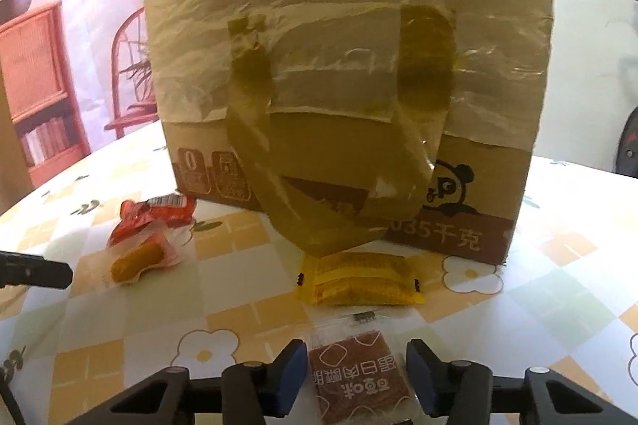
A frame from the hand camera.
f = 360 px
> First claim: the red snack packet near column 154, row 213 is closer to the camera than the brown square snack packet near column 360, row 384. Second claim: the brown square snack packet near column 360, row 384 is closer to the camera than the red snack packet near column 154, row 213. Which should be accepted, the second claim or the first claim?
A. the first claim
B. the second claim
B.
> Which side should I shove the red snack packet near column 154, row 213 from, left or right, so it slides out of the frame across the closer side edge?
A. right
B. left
A.
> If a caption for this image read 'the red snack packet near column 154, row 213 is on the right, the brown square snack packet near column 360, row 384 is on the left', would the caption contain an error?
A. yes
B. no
A.
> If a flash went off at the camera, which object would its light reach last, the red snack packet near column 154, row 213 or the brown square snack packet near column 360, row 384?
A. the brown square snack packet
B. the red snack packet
B.
